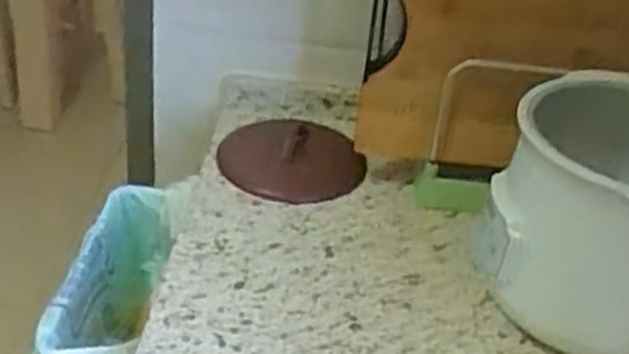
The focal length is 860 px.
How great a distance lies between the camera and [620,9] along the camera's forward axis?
0.932m

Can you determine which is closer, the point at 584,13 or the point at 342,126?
the point at 584,13

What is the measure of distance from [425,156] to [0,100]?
188.7 centimetres

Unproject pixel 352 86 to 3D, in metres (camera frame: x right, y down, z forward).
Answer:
(0.048, -0.113, 1.074)

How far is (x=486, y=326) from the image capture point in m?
0.787

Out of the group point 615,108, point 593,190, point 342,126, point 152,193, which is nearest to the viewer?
point 593,190

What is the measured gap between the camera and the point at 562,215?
0.673 m

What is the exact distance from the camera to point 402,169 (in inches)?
37.88

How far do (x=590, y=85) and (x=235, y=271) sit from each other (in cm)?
37.2

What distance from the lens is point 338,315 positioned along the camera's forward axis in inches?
30.58

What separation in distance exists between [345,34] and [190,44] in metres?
0.216

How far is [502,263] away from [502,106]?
0.667 ft

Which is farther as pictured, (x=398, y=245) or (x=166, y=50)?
(x=166, y=50)

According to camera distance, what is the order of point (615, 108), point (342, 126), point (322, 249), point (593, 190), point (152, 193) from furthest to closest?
point (342, 126) > point (152, 193) > point (322, 249) > point (615, 108) > point (593, 190)

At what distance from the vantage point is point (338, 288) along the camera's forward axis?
0.811 metres

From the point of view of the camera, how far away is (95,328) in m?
0.920

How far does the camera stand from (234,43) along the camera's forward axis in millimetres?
1071

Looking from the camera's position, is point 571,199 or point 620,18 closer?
point 571,199

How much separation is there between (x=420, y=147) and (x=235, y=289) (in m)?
0.273

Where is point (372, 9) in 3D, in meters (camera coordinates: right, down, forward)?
(0.064, -0.186, 0.954)

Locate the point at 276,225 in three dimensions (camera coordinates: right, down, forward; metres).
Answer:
(-0.040, 0.050, 0.886)

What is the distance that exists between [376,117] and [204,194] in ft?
0.669

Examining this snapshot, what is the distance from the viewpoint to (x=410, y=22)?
36.79 inches
